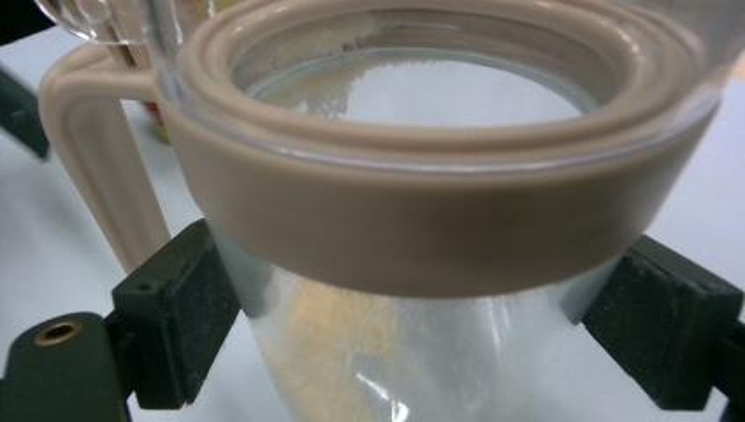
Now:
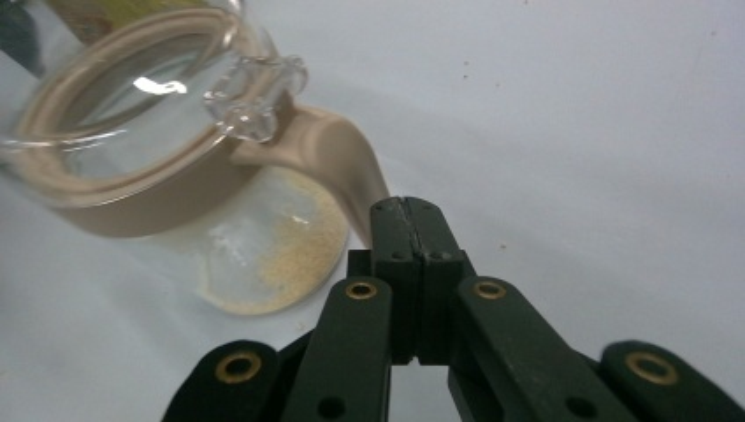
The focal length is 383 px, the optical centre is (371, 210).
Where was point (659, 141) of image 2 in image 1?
out of view
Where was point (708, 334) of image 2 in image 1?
out of view
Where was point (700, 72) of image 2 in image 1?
out of view
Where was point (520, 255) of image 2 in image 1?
out of view
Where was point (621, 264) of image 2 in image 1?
out of view
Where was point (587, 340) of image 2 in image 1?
out of view
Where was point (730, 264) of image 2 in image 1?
out of view
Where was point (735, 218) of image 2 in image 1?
out of view
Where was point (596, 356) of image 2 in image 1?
out of view
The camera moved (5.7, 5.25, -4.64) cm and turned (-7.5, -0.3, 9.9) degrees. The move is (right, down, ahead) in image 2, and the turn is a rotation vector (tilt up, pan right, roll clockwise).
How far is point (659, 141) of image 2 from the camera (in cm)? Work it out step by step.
Match in image 1: out of view, so can't triangulate
Estimated depth ≈ 17.3 cm
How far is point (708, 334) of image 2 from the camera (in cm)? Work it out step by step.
Match in image 1: out of view, so can't triangulate
Estimated depth ≈ 13.0 cm
